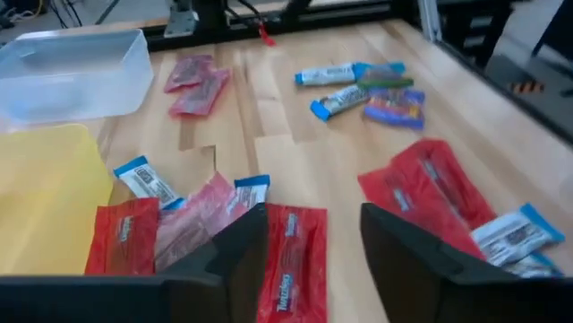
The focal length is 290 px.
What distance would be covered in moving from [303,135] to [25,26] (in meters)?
4.10

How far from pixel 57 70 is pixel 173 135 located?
25.7 centimetres

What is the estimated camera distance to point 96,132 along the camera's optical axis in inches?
14.03

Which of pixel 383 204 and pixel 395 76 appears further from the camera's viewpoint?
pixel 395 76

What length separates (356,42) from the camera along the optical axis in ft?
1.62

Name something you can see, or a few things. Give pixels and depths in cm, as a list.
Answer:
- red packet (288,268): 21.5 cm

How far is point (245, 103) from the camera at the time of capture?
15.09 inches

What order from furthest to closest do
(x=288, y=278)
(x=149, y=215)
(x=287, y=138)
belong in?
(x=287, y=138) → (x=149, y=215) → (x=288, y=278)

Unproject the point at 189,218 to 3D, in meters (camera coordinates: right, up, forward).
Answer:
(-0.082, -0.044, 0.238)

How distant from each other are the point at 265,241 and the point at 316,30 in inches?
20.78

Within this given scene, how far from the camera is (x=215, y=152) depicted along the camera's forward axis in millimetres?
319

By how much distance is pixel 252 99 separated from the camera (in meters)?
0.39

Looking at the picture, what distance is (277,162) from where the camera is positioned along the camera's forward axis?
304 mm

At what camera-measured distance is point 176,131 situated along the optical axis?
1.146 feet

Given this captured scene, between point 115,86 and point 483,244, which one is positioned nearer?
point 483,244

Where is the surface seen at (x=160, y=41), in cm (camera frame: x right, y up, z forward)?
(-22.4, 21.3, 50.3)

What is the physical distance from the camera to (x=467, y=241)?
0.713ft

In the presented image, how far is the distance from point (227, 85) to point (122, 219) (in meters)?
0.24
